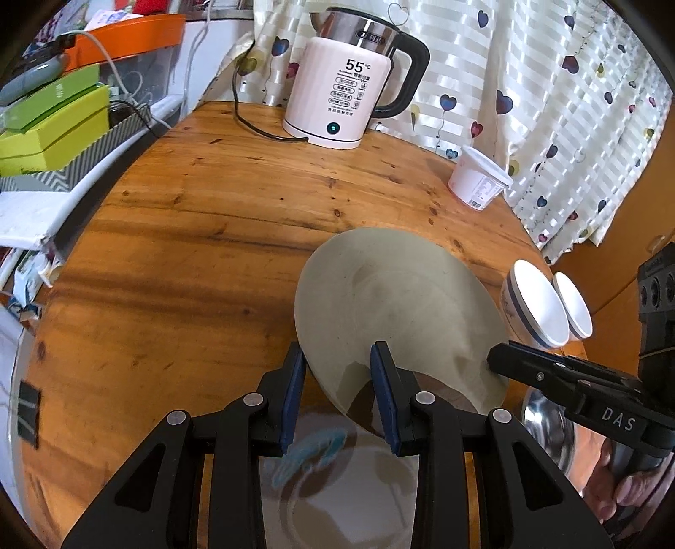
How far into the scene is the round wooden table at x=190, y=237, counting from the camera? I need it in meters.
Its depth is about 0.202 meters.
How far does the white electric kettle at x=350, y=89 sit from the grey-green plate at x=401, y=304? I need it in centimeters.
About 32.7 centimeters.
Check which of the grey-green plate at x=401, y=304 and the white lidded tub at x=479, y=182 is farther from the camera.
The white lidded tub is deeper.
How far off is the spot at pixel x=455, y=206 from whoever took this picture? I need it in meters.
Around 0.398 meters.
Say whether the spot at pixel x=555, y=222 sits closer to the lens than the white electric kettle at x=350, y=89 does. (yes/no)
no
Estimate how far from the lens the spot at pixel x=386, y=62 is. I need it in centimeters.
The depth is 28.1 centimeters.
